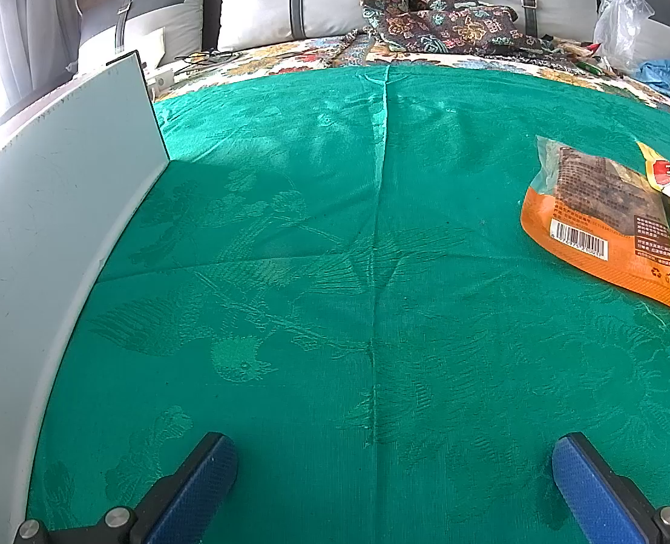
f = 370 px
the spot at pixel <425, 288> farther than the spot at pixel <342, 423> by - 3.5 centimeters
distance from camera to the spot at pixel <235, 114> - 32.1 centimeters
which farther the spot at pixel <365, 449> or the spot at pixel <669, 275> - the spot at pixel <669, 275>
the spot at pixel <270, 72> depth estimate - 68.3 centimeters
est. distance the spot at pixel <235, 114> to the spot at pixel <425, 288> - 27.0 centimeters
